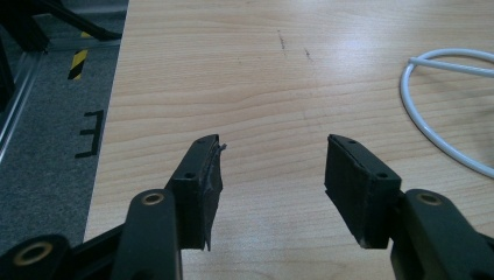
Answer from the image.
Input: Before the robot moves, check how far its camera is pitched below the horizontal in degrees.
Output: 57°
